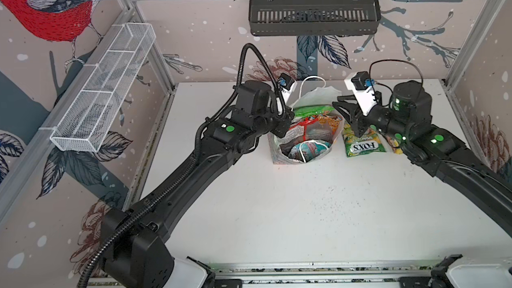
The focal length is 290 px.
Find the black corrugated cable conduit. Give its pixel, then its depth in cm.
(234, 91), 60.0 cm
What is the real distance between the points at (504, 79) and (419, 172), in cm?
39.9
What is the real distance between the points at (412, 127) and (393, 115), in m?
0.050
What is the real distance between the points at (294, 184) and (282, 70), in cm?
49.6
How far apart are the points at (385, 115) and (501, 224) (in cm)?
26.8
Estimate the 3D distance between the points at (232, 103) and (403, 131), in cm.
35.3
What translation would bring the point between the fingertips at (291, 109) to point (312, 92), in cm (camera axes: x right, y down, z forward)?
6.1, -4.8, 1.9
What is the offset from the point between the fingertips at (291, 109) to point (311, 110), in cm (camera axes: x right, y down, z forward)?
5.9, 0.1, 5.7
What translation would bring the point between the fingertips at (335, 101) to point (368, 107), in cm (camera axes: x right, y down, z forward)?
6.0, 1.4, -8.7
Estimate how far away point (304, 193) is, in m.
0.933
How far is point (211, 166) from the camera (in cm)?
51.0
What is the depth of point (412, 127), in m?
0.556
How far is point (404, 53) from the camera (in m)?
1.176
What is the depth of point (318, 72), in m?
1.240
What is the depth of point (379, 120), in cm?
62.7
